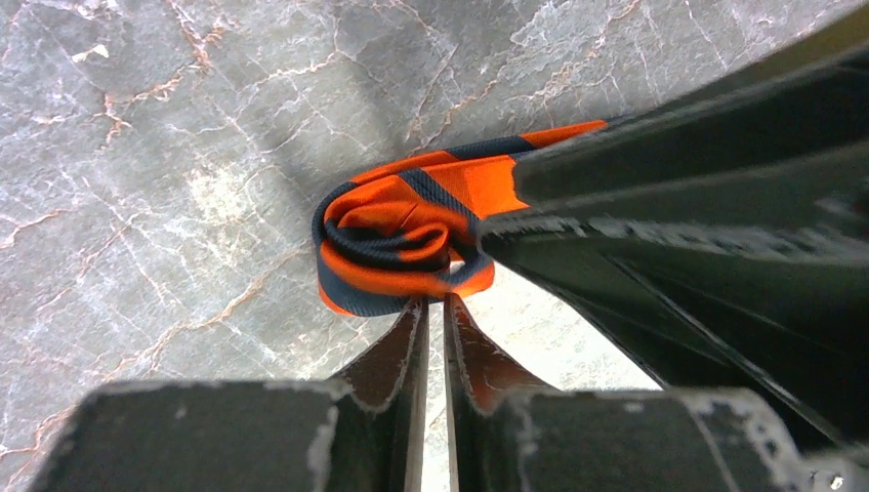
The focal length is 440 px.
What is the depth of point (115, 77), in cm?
12.6
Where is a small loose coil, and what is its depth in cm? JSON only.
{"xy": [395, 241], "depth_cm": 13.4}
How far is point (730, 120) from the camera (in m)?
0.08
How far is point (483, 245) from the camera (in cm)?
11.4
